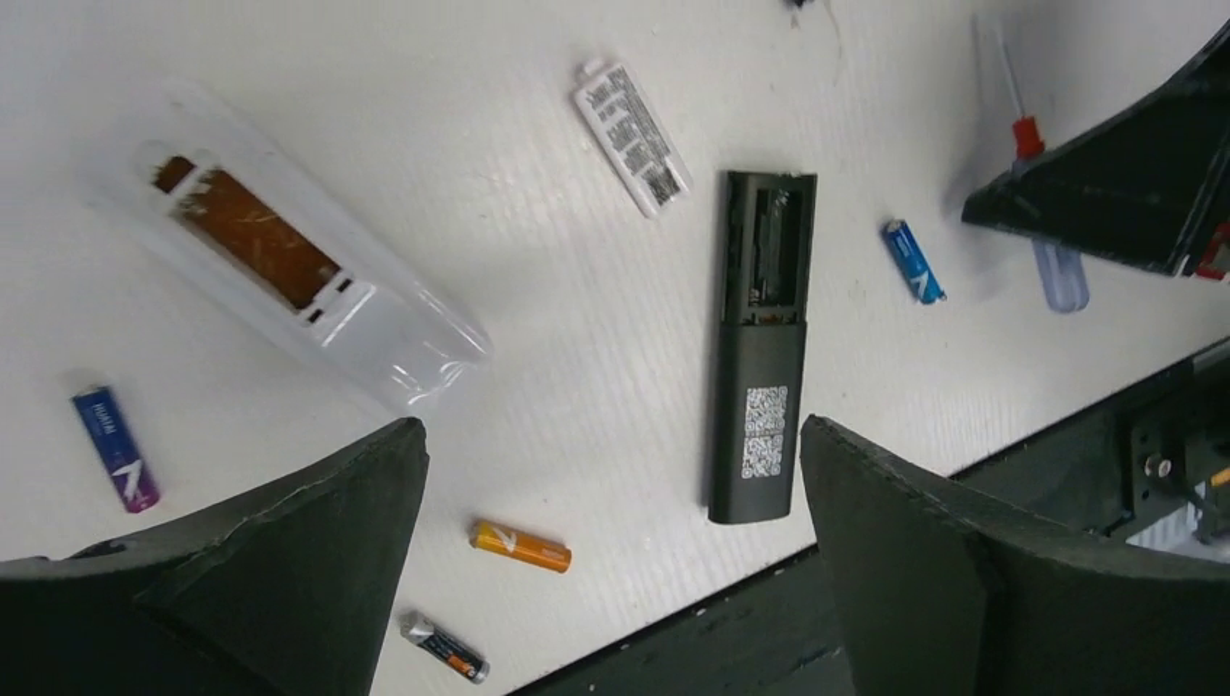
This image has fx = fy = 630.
**Question:** To grab the orange battery @ x=519, y=547 from the side while staying clear of the black remote @ x=763, y=348, approach from its right or left side, camera's view?
**Answer:** left

**Question:** Looking through the back of a transparency of this image, is the dark battery @ x=446, y=648 on the right or left of the blue-and-purple battery @ x=118, y=447?
**Answer:** left

**Question:** To centre the white remote @ x=282, y=282 in the next shot, should the wrist yaw right or left?
**Answer:** left

**Question:** Exchanging the blue battery @ x=913, y=261 with the white remote @ x=282, y=282, does the blue battery @ x=913, y=261 travel toward the image's left or right side?
**Answer:** left

**Question:** Say someone nudges the blue-and-purple battery @ x=118, y=447 straight away from the middle of the picture. Would it slide right or left?
**Answer:** left

